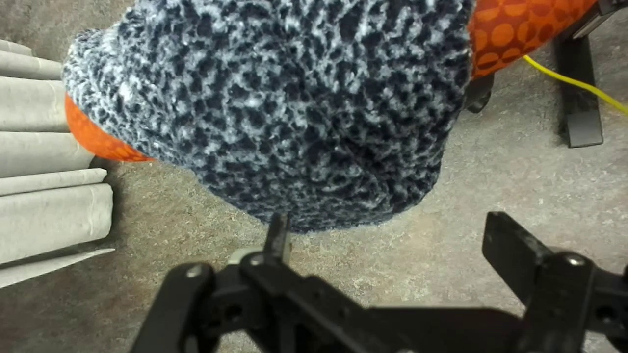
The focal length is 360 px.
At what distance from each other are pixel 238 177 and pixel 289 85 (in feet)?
0.233

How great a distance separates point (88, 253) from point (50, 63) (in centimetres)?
83.6

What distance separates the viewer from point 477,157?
43.63 inches

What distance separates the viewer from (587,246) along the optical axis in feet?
3.339

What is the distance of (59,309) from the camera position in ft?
6.092

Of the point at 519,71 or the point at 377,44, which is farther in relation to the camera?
the point at 519,71

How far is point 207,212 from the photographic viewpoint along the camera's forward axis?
1.505 metres

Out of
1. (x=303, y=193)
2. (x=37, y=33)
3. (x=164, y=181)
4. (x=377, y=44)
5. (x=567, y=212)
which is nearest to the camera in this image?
(x=377, y=44)

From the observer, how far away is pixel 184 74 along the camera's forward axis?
0.198m

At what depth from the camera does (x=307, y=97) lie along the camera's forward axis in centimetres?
19.7

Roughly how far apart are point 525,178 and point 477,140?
0.174 metres

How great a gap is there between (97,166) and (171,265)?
1.927 feet

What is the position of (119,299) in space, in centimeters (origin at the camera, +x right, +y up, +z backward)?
(-93.2, -58.3, -171.4)

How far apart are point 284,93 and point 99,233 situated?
162.9 centimetres

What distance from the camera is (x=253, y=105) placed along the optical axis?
0.196 metres

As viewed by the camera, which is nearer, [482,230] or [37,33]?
[482,230]

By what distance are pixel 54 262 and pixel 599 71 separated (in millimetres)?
1851

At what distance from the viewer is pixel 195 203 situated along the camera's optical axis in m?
1.522

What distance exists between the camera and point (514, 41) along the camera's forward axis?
21.0cm

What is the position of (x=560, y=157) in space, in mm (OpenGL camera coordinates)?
(693, 55, -1022)

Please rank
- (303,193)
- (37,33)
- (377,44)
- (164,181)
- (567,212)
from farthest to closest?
(37,33) > (164,181) > (567,212) > (303,193) > (377,44)

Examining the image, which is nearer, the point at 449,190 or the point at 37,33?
the point at 449,190

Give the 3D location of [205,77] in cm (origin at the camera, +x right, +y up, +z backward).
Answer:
(-6.0, 5.5, -19.7)
